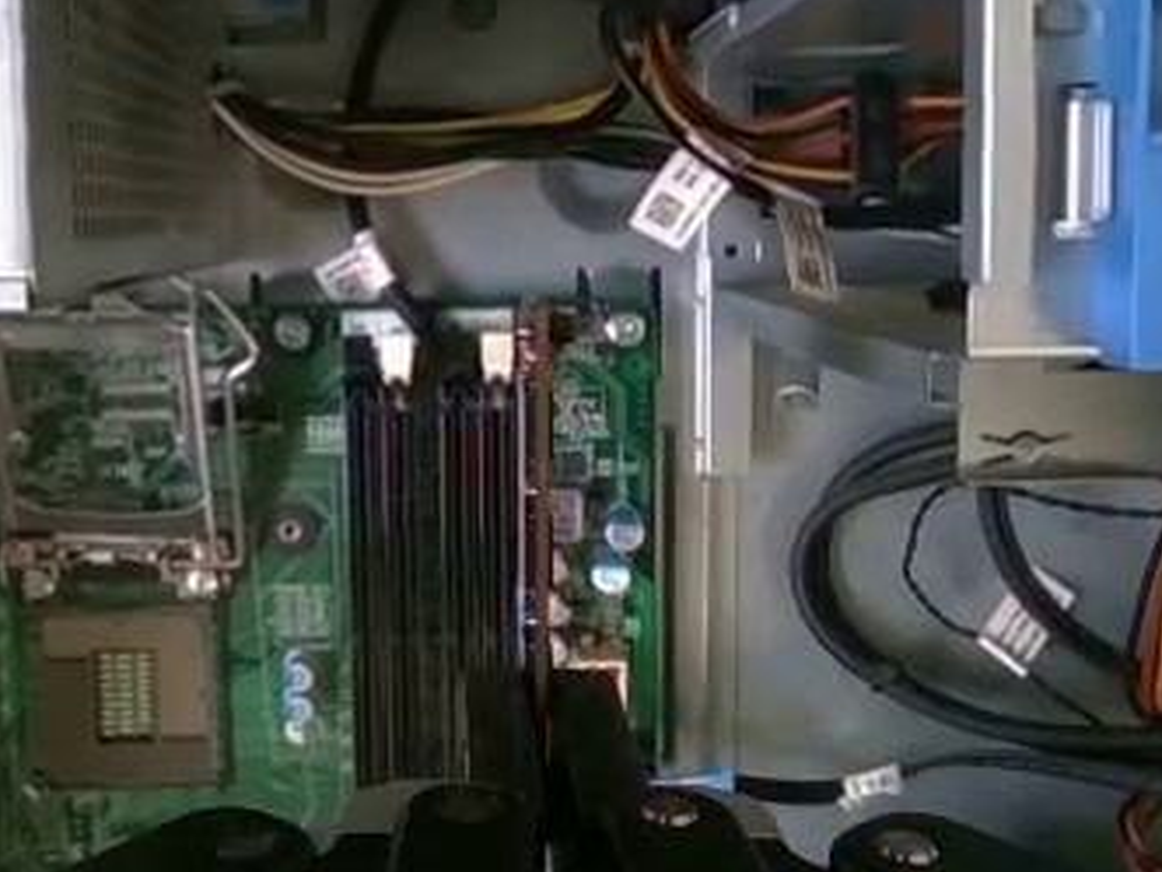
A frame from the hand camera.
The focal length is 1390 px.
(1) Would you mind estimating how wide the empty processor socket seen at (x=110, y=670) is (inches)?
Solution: 1.6 in.
